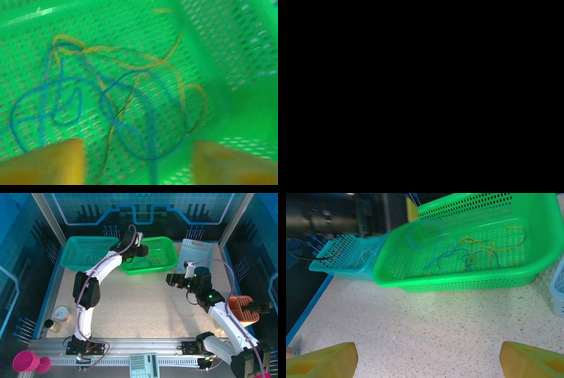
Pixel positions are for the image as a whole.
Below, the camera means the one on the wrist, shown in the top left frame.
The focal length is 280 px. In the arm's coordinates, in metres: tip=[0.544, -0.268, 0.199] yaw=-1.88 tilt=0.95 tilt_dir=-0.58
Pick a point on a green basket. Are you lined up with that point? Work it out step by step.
Green basket: at (275, 96)
Going straight down, the gripper lands at: (69, 169)
Offset right in the image ≈ 0.180 m
Offset up in the image ≈ 0.066 m
Image right, in the arm's axes = (cos(yaw), sin(yaw)) = (cos(-1.88), sin(-1.88)) = (-0.304, -0.953)
Image up, in the arm's axes = (-sin(yaw), cos(yaw)) = (0.953, -0.304)
Move = offset right × image right + offset up × image up = 0.180 × (-0.304, -0.953) + 0.066 × (0.953, -0.304) = (0.008, -0.192) m
Target = tip + move = (0.544, -0.268) + (0.008, -0.192) = (0.552, -0.460) m
Length of the move = √(0.008² + (-0.192)²) = 0.192 m
Lined up (within 0.02 m)? 0.192 ≥ 0.02, so no
